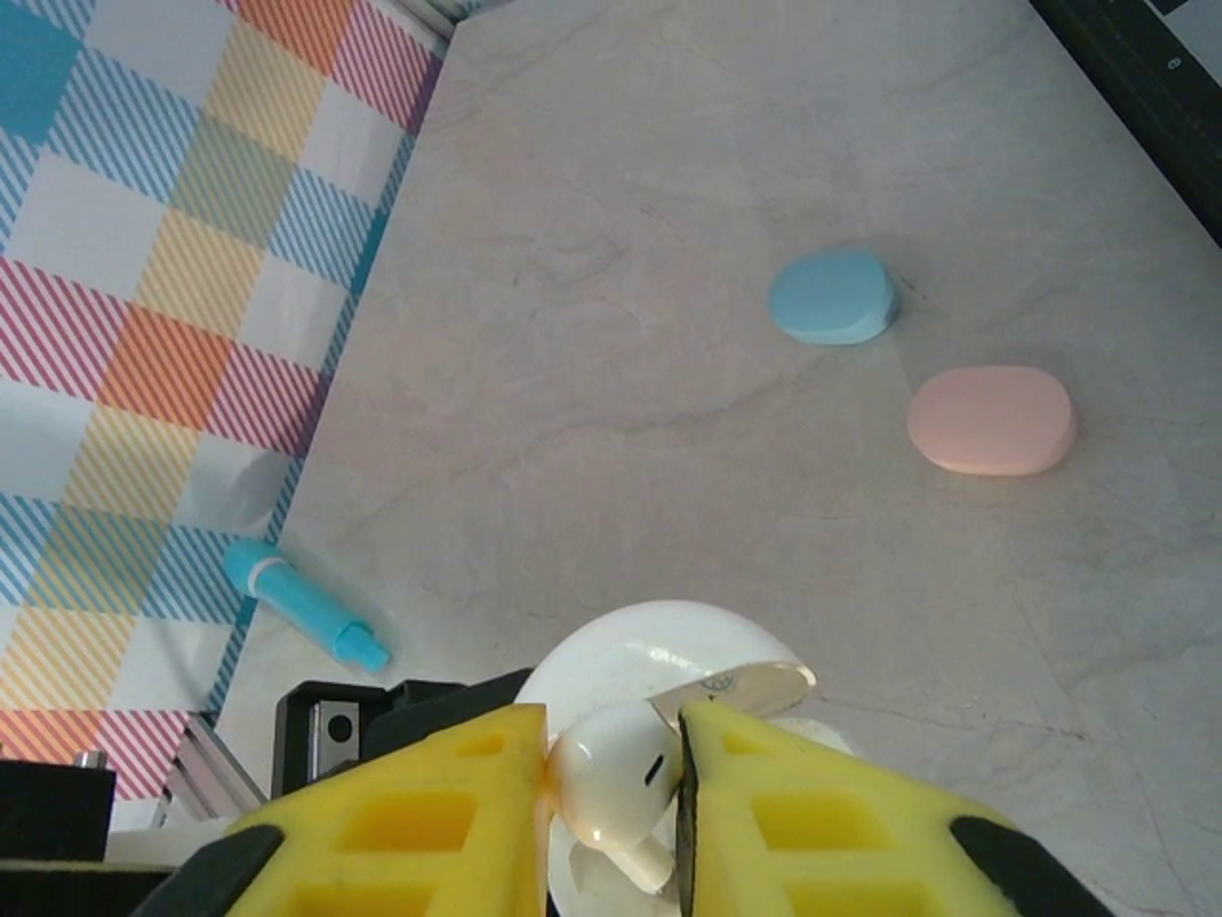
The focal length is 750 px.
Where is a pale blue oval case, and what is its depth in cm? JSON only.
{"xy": [835, 298], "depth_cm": 34.5}
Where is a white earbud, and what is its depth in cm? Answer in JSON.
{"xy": [615, 767], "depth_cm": 8.4}
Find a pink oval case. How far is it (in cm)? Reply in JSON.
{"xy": [991, 423], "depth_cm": 28.7}
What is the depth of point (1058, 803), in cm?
26.3
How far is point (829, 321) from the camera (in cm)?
34.6
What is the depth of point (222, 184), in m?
0.65
